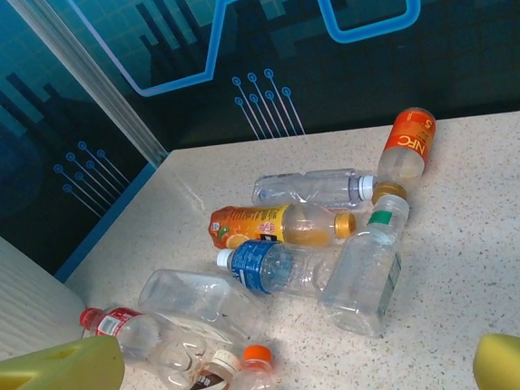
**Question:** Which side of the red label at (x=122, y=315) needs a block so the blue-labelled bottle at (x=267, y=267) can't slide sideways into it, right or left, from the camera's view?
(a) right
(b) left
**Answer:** (a)

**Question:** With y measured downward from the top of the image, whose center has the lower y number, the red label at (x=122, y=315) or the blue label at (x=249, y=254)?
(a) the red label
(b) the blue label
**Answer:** (b)

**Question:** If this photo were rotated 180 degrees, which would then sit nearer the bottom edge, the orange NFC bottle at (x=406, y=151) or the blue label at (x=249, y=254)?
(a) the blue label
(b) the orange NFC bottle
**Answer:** (b)

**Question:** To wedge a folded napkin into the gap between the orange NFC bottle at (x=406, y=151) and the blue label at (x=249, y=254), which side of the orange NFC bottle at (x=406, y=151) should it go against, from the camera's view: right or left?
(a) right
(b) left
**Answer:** (b)

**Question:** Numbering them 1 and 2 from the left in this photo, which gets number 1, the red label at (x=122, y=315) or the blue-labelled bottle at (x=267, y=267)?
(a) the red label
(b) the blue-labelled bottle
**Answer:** (a)

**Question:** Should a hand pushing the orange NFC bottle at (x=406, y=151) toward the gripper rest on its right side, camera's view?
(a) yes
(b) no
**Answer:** (a)

